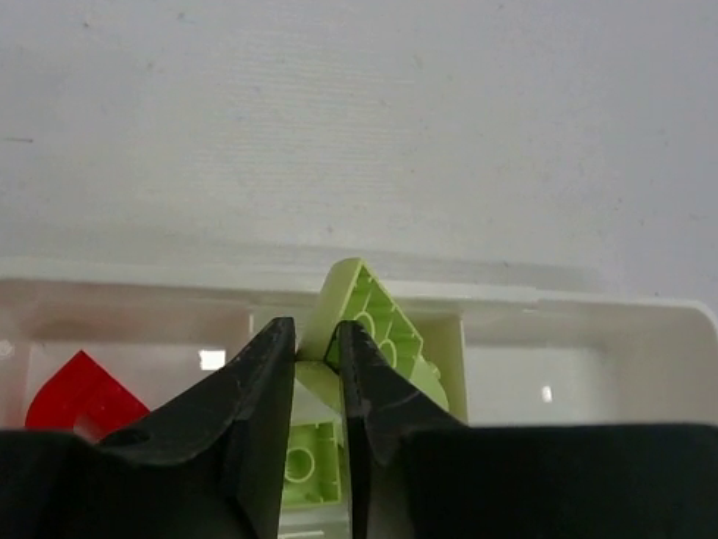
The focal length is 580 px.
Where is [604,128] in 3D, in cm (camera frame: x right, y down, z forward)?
(15.0, -8.6, 35.3)

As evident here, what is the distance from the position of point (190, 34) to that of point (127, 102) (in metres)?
0.049

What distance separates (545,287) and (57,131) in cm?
24.8

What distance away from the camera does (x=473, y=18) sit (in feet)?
1.122

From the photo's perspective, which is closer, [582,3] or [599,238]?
[599,238]

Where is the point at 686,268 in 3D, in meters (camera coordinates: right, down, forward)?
(0.195, -0.001, 0.344)

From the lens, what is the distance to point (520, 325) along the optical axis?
270 millimetres

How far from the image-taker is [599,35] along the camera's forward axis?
0.374 metres

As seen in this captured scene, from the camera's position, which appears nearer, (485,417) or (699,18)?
(485,417)

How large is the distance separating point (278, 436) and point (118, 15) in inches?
9.11

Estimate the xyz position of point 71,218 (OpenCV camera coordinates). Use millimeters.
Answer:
(-121, -22, 237)

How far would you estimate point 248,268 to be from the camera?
256 millimetres

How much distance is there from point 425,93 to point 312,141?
7.5cm

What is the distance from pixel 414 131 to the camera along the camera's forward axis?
0.306 meters

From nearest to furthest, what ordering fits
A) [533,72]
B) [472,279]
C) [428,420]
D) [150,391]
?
[428,420], [150,391], [472,279], [533,72]

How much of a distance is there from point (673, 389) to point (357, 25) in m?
0.245

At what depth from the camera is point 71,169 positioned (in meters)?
0.242

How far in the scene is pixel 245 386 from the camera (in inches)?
3.82

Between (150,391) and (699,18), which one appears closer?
(150,391)

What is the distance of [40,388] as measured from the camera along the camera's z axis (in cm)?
21.3

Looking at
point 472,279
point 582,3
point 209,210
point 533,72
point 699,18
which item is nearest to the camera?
point 209,210

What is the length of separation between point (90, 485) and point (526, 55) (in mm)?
360

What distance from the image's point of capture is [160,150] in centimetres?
25.8
